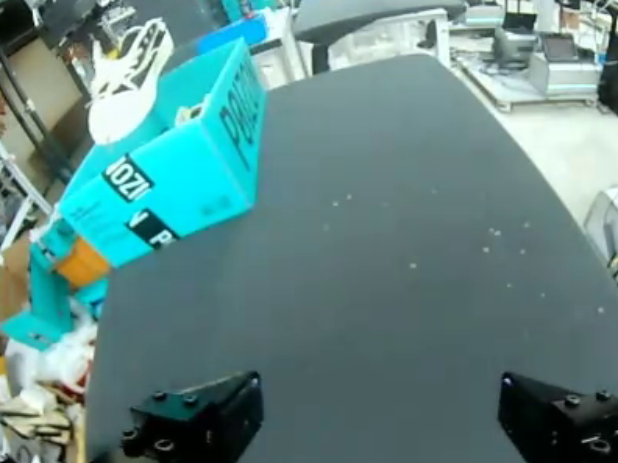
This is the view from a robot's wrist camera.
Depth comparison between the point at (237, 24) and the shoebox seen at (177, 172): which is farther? The point at (237, 24).
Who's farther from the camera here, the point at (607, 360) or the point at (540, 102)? The point at (540, 102).
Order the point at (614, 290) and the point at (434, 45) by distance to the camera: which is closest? The point at (614, 290).
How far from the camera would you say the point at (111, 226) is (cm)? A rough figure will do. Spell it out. Forty-four centimetres.
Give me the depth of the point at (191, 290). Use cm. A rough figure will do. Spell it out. Forty-one centimetres.
